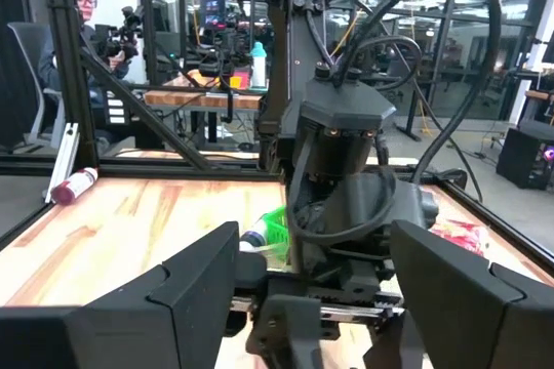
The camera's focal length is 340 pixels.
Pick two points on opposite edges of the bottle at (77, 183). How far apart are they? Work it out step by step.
True span ≈ 9.0 cm
Opposite edges: (55, 200), (96, 171)
Span in the image = √((96 − 55)² + (200 − 171)²) = 50 px
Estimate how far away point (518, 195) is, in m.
2.882
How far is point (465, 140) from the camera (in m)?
4.252
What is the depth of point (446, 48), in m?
4.675
